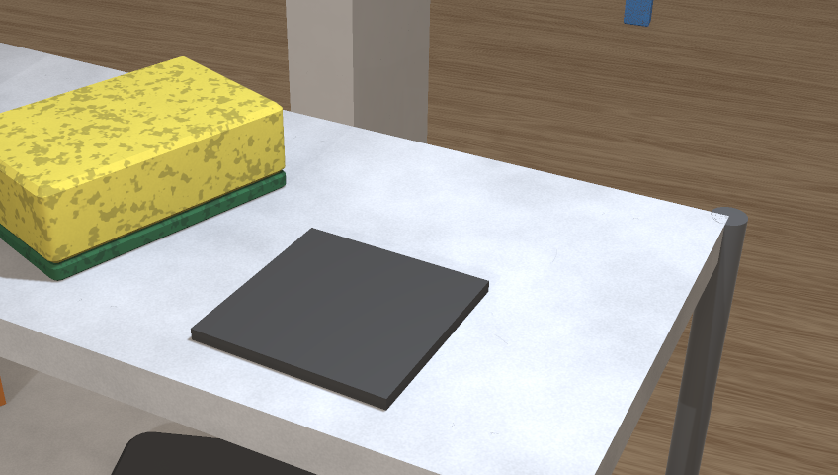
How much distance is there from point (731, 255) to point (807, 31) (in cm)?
330.6

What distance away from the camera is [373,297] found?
0.355 m

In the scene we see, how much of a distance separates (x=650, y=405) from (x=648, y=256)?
5.371 ft

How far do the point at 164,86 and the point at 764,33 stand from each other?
329.3 centimetres

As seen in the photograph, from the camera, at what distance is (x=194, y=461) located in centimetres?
48.7

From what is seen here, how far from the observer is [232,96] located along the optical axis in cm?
40.9

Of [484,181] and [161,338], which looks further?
[484,181]

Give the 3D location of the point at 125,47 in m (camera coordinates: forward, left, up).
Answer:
(3.275, 0.837, 0.541)

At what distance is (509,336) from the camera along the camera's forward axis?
1.134 feet

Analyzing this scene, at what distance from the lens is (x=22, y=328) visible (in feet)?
1.137

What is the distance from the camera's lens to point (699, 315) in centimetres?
42.8

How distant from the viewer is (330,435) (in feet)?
1.006

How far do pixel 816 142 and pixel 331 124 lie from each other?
101.63 inches

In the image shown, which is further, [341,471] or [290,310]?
[290,310]

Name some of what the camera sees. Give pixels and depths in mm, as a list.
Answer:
- tile [343,316]: 346 mm

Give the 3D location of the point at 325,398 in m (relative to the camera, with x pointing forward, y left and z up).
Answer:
(0.320, 0.026, -0.045)

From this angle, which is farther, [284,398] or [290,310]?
[290,310]

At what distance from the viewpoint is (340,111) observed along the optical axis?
1825 millimetres
